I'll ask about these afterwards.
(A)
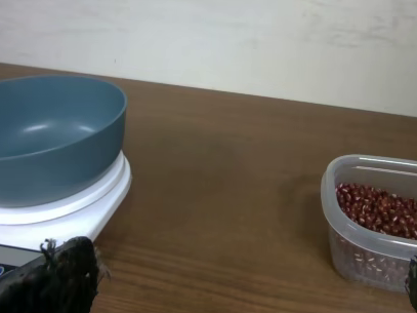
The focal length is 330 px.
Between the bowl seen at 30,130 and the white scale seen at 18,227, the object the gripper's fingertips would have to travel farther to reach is the bowl.
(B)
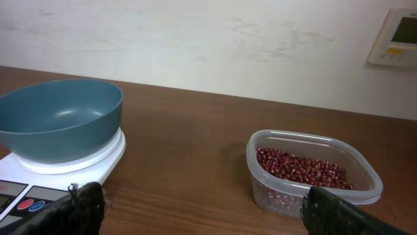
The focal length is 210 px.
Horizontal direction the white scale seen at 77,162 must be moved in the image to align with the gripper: right.
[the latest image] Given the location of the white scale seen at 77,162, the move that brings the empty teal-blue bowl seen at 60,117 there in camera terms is 77 millimetres right, 61 millimetres down and 76 millimetres back.
